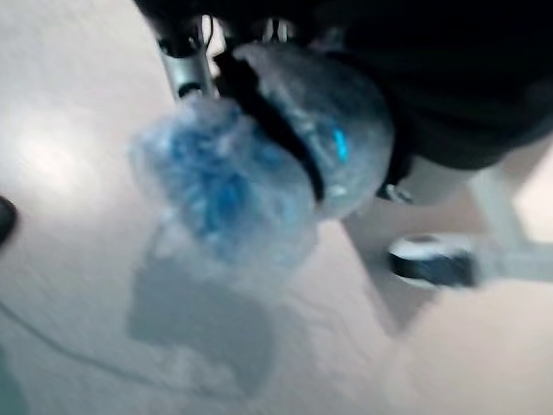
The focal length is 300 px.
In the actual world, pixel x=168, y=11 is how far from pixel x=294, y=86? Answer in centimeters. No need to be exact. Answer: The straight-line distance between pixel x=168, y=11 and pixel x=294, y=86 is 4 centimetres.
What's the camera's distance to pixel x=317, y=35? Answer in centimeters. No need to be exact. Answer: The z-distance from the camera to pixel x=317, y=35 is 8 centimetres.
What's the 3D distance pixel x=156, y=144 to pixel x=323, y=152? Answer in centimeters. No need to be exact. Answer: The 3D distance between pixel x=156, y=144 and pixel x=323, y=152 comes to 4 centimetres.
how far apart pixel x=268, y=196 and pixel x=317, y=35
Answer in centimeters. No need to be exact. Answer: Pixel x=268, y=196 and pixel x=317, y=35 are 4 centimetres apart.
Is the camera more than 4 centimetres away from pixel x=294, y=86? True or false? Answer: True
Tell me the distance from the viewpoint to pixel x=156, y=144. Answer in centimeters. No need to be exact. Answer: In this image, the depth of pixel x=156, y=144 is roughly 8 centimetres.
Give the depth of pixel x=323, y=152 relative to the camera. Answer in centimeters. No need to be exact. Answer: The depth of pixel x=323, y=152 is 7 centimetres.
